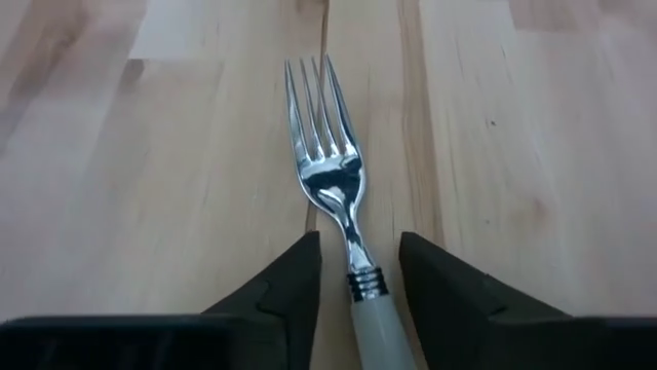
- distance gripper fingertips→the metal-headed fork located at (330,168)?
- 3.4 cm
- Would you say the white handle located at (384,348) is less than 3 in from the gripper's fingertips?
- Yes
